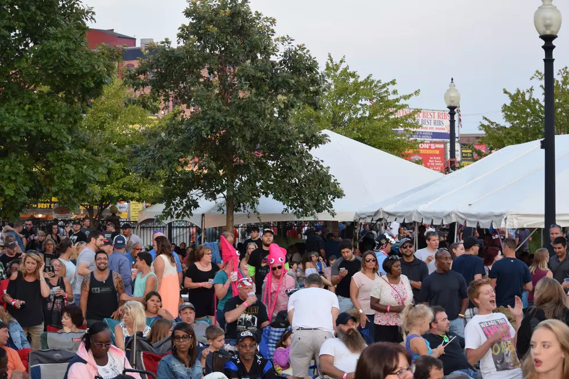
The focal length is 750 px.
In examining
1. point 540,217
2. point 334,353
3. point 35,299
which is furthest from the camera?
point 540,217

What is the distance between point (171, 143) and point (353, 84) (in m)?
20.0

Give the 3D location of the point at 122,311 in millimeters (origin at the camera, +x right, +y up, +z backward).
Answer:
(-1786, -1347, -8289)

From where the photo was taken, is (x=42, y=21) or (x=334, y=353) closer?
(x=334, y=353)

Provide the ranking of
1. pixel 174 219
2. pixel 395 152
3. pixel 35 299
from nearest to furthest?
pixel 35 299
pixel 174 219
pixel 395 152

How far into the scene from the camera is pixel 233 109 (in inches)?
789

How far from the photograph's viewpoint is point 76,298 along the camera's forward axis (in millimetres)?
11094

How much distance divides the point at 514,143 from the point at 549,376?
34.4m

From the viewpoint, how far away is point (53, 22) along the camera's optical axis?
667 inches

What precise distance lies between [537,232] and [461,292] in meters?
10.0

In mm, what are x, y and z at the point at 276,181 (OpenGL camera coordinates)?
(-237, 229, -21172)

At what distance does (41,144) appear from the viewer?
1656 centimetres

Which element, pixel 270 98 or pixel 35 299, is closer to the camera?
pixel 35 299

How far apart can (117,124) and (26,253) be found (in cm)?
3131

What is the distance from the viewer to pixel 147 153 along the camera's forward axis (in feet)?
67.7

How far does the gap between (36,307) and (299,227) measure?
1835 cm

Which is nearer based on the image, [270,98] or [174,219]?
[270,98]

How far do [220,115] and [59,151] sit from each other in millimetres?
4624

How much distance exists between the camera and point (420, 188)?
70.4ft

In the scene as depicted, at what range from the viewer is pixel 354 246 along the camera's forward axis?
24156 millimetres

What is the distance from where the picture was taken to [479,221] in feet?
52.0

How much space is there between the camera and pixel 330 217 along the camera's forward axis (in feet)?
71.7

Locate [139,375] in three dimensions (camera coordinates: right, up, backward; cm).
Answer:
(-132, -169, -682)
